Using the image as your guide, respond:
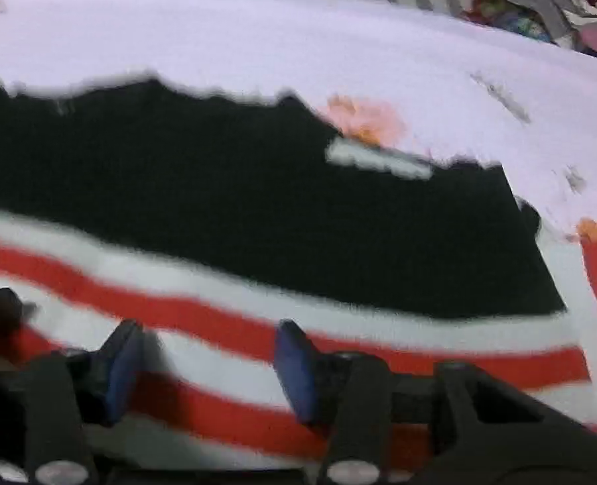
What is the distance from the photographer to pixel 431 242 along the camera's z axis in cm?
22.2

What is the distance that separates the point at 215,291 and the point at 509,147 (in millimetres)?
224

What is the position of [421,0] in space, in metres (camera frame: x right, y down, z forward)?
(0.382, -0.688, 1.286)

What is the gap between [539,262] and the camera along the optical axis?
21.2 centimetres

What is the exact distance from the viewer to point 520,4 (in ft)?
3.262

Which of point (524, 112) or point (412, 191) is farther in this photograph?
point (524, 112)

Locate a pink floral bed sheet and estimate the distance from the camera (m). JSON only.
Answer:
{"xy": [420, 65], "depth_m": 0.360}

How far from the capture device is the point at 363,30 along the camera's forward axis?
15.40 inches

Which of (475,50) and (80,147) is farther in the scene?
(475,50)

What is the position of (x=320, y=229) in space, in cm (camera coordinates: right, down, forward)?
(1.0, -0.6, 22.3)

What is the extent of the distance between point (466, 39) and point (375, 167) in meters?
0.232

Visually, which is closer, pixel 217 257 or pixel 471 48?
pixel 217 257

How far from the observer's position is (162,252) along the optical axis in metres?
0.200

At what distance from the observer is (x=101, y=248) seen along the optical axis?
19.5 cm

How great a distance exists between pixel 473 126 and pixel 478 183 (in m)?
0.086

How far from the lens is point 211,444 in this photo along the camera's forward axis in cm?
14.9

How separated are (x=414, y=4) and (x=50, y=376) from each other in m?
1.415

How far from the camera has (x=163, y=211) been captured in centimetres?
22.2
